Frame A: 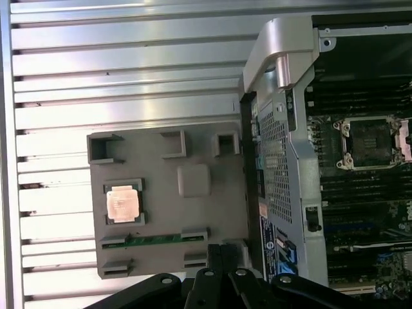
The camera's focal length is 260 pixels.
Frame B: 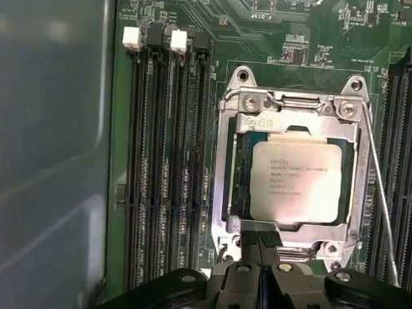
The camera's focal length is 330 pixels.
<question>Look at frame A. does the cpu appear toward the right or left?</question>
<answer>Left.</answer>
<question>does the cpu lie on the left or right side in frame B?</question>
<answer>Right.</answer>
